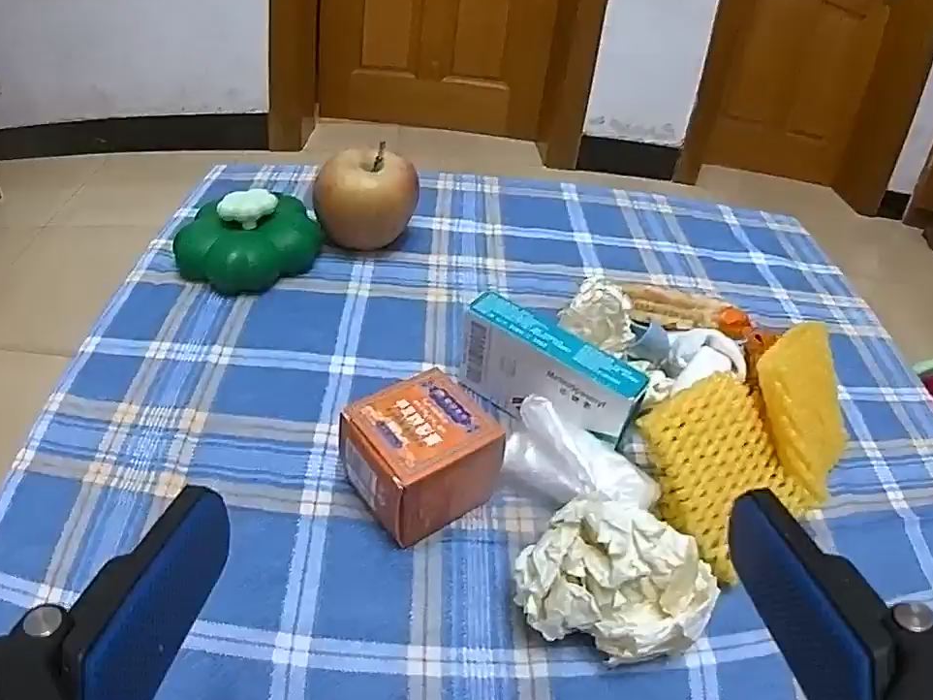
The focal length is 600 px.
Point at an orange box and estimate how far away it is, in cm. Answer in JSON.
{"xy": [422, 447], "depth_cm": 21.2}
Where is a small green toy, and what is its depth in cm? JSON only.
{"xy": [256, 250], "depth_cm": 33.5}
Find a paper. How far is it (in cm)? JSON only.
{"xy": [611, 574], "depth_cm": 17.7}
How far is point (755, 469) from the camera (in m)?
0.239
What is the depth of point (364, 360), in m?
0.307
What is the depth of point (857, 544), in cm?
23.9
